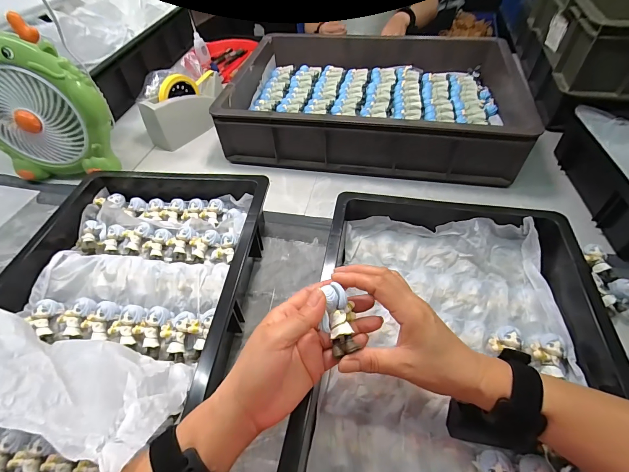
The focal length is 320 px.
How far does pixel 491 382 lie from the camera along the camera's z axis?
25.7 centimetres

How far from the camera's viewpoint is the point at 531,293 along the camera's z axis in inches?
15.88

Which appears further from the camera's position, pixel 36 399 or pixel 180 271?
pixel 180 271

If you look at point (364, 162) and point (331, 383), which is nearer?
point (331, 383)

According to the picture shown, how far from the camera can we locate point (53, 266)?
41.3cm

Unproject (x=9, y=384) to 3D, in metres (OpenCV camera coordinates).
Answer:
(-0.250, 0.121, 0.264)

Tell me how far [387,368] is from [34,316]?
41.3 centimetres

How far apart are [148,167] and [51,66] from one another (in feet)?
0.679

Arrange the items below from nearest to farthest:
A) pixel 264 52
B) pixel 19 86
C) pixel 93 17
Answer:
1. pixel 19 86
2. pixel 264 52
3. pixel 93 17

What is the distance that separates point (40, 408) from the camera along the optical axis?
0.260m

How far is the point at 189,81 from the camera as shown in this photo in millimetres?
671

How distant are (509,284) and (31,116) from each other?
765mm

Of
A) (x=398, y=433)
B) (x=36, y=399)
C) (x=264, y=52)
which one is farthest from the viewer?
(x=264, y=52)

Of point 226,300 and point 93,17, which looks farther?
point 93,17

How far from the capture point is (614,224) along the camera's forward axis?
0.446 metres

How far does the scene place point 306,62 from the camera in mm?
784

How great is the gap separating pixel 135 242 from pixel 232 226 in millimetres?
139

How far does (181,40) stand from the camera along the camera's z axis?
0.934 m

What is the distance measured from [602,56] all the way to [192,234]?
2.176 ft

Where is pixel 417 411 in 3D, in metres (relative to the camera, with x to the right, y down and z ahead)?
(0.108, 0.183, 0.336)

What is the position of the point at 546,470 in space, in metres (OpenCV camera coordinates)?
(0.198, 0.201, 0.275)

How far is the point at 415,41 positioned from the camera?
725 millimetres

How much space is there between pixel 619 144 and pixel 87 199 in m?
0.860
